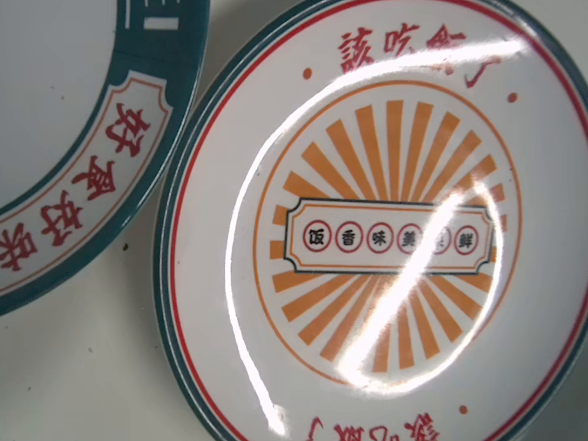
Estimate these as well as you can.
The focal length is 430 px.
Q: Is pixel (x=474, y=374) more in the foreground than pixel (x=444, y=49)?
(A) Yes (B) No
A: (B) No
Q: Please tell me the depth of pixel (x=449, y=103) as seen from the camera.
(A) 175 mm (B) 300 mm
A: (A) 175 mm
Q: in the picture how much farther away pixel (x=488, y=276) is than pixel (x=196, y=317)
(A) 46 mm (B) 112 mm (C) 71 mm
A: (A) 46 mm
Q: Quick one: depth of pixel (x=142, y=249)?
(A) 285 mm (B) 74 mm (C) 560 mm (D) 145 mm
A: (D) 145 mm
